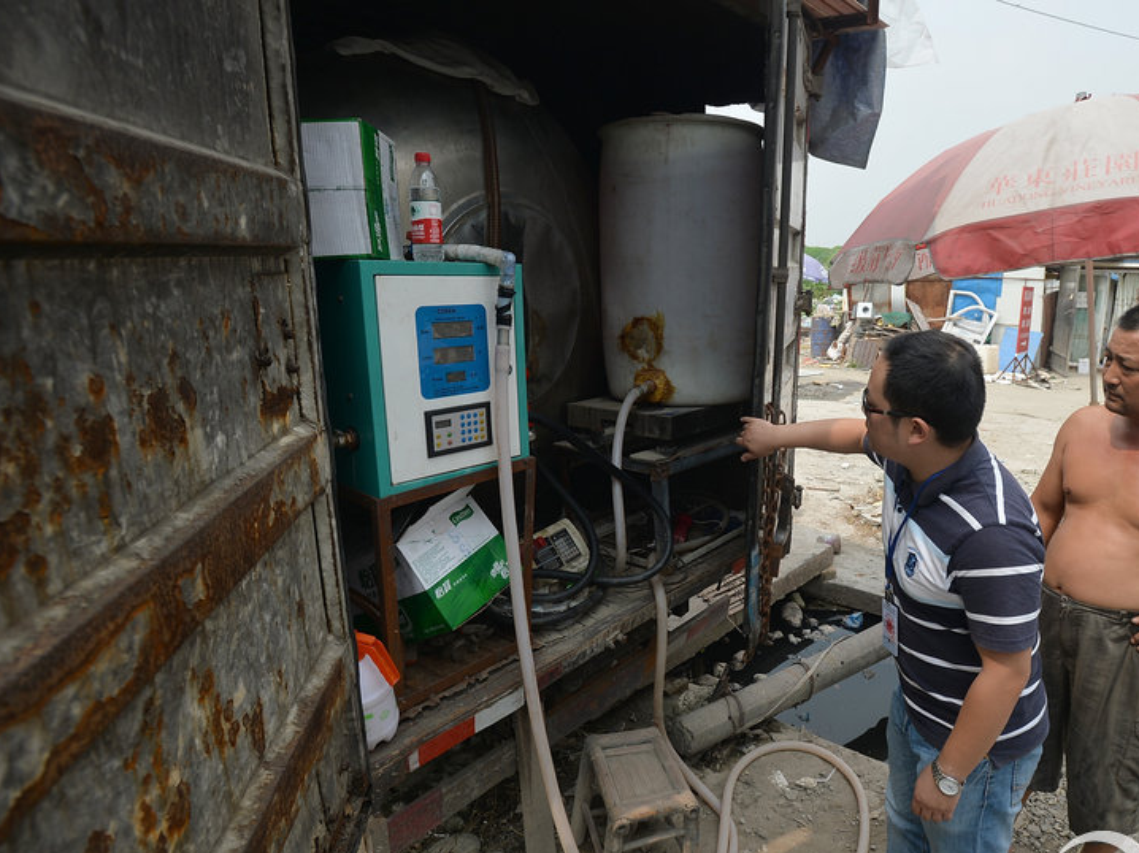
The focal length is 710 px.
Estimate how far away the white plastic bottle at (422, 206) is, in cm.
207.0
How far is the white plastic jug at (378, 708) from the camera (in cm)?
195.1
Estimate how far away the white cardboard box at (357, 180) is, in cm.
182.8
